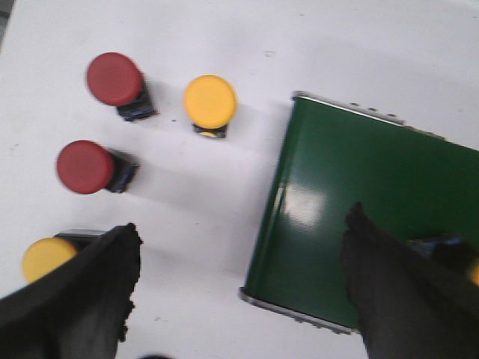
If the arm carries something sideways from the red button at pixel (114, 78) to the yellow button at pixel (210, 97), which direction does it move across the picture, left or right?

Right

Would lifting the red button at pixel (114, 78) straight up in the picture leave it on the left side of the image?

Yes

